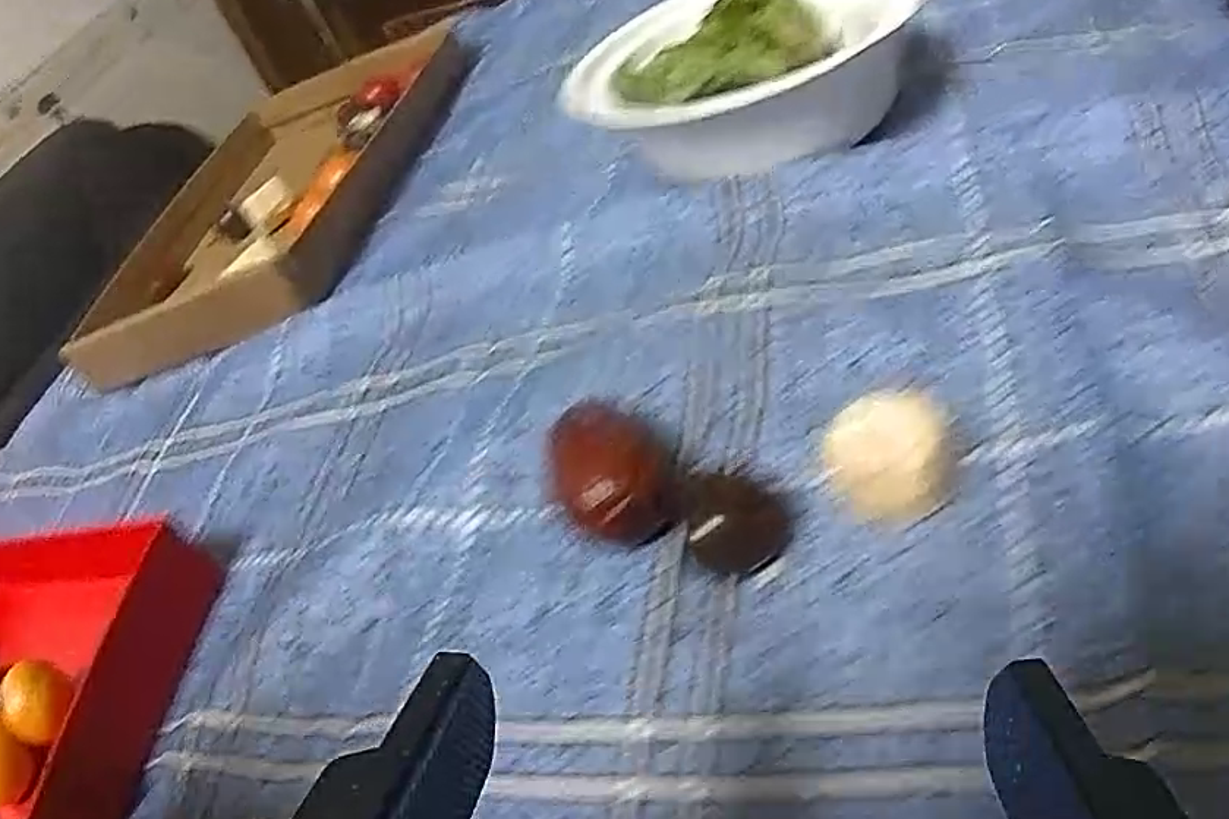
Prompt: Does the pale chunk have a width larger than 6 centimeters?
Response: no

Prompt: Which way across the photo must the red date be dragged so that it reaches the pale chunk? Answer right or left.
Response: right

